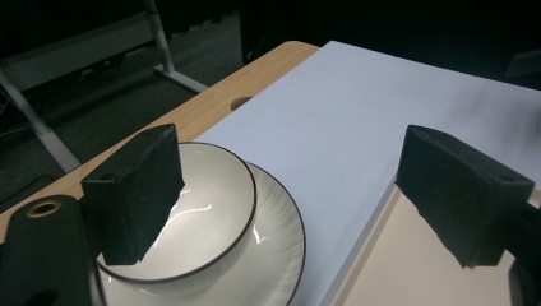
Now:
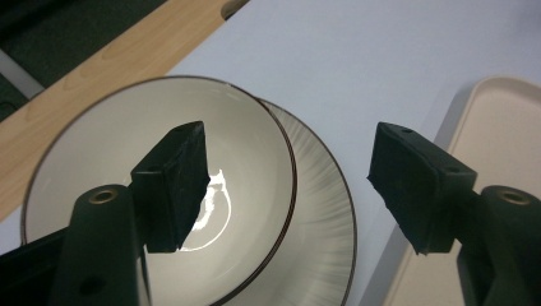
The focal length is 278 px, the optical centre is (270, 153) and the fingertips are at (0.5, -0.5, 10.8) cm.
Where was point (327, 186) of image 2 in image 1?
[289, 224]
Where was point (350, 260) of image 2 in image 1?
[298, 272]
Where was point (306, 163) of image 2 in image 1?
[277, 208]
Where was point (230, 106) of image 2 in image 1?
[216, 158]
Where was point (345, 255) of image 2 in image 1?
[296, 269]
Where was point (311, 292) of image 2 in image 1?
[271, 300]
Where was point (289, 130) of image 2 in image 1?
[265, 184]
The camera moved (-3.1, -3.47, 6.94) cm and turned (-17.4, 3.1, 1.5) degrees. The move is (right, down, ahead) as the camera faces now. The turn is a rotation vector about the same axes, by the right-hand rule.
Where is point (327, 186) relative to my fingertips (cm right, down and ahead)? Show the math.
Match in image 1: (289, 224)
Lens distortion: small
Corrected for the turn = (289, 224) rotated by (17.4, -3.1, -1.5) degrees = (274, 138)
Disparity in x = 274 - 327 = -53 px
Pixels from centre = 274 - 270 = 4 px
Depth = (focal length · move right - pixels from centre · move ahead) / disparity = (278 · (-3.1) - 4 · 6.94) / (-53) = (-861.8 - 27.76) / (-53) = -889.56 / (-53) = 16.8 cm
Right of the camera = (x - centre x) · depth / focal length = (327 - 270) · 16.8 / 278 = 3.4 cm
Down from the camera = (y - centre y) · depth / focal length = (186 - 153) · 16.8 / 278 = 2.0 cm
From the fingertips = (right, down, depth) - fingertips = (3.4, 2.0, 16.8) - (0.5, -0.5, 10.8) = (2.9, 2.5, 6.0) cm
Would closing now pinch that exact spot? no
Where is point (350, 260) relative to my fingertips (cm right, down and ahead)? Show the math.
Match in image 1: (298, 272)
Lens distortion: small
Corrected for the turn = (298, 272) rotated by (17.4, -3.1, -1.5) degrees = (283, 180)
Disparity in y = 180 - 260 = -80 px
Pixels from centre = 180 - 153 = 27 px
Depth = (focal length · move down - pixels from centre · move ahead) / disparity = (278 · (-3.47) - 27 · 6.94) / (-80) = (-964.66 - 187.38) / (-80) = -1152.04 / (-80) = 14.4 cm
Right of the camera = (x - centre x) · depth / focal length = (350 - 270) · 14.4 / 278 = 4.1 cm
Down from the camera = (y - centre y) · depth / focal length = (260 - 153) · 14.4 / 278 = 5.5 cm
From the fingertips = (right, down, depth) - fingertips = (4.1, 5.5, 14.4) - (0.5, -0.5, 10.8) = (3.6, 6.0, 3.6) cm
Would closing now pinch that exact spot? no
